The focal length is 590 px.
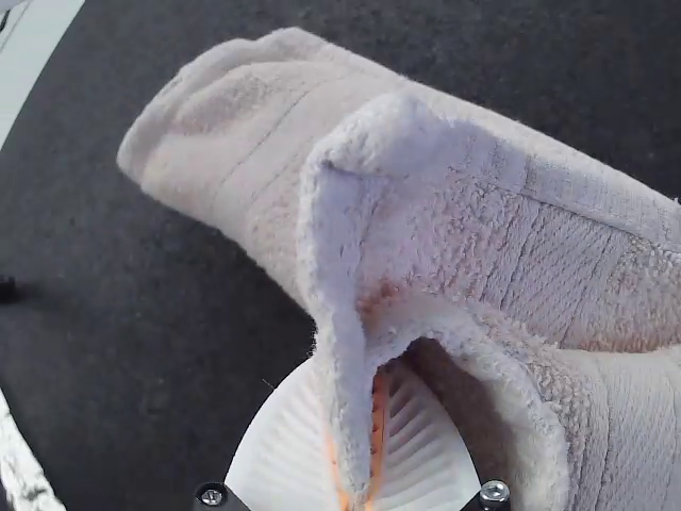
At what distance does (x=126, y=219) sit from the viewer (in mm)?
309

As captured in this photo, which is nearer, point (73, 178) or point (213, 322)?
point (213, 322)

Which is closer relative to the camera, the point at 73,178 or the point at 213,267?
the point at 213,267

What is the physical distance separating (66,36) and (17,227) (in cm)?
18.0

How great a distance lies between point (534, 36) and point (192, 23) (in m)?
0.218

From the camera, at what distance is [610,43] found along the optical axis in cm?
19.5

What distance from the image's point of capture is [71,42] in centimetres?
41.4

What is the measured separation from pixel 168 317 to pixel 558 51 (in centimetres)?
21.5

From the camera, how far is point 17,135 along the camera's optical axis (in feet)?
1.389

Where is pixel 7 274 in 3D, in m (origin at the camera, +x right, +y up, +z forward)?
(-0.260, -0.004, 0.377)

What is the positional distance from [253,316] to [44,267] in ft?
0.638

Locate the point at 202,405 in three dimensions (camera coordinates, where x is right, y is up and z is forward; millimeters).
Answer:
(-65, -61, 250)

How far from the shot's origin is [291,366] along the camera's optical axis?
9.12 inches

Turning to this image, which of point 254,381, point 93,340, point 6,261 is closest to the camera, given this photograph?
point 254,381

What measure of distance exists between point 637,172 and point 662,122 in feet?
0.078

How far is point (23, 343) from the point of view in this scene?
34.4cm

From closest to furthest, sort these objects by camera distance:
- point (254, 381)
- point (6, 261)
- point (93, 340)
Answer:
point (254, 381) → point (93, 340) → point (6, 261)

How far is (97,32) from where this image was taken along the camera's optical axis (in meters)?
0.394

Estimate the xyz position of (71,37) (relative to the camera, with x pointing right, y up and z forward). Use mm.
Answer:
(-241, 201, 417)

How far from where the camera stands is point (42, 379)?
0.323 meters

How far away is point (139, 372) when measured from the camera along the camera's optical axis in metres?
0.276

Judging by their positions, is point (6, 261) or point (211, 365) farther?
point (6, 261)

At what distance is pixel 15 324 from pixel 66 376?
3.45 inches
